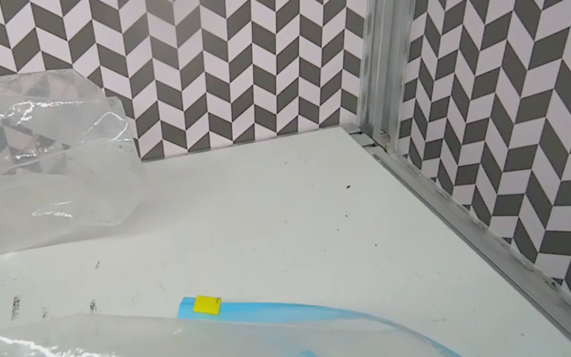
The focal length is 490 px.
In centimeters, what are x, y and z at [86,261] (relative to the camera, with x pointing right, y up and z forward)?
(-14.2, -5.6, 33.1)

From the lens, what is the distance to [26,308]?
0.285 m

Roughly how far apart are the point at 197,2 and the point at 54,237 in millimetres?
246

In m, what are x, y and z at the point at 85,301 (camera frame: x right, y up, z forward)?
(-0.128, -0.074, 0.298)

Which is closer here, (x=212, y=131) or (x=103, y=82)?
(x=103, y=82)

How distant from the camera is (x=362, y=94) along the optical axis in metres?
0.569

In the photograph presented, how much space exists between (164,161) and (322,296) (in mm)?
214

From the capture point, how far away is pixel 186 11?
45.7 centimetres

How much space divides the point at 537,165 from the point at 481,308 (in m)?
0.132

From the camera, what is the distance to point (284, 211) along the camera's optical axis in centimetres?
40.6

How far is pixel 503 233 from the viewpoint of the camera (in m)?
0.461

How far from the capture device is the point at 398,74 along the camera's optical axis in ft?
1.829

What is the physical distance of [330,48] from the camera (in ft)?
1.749

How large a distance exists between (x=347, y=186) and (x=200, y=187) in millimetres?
125

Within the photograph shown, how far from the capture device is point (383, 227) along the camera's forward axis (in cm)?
39.9

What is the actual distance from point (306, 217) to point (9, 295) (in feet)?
0.736

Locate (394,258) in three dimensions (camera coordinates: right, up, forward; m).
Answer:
(0.070, -0.051, 0.370)

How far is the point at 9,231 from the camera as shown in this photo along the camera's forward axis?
0.327 meters

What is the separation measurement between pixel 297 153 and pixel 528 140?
0.591ft
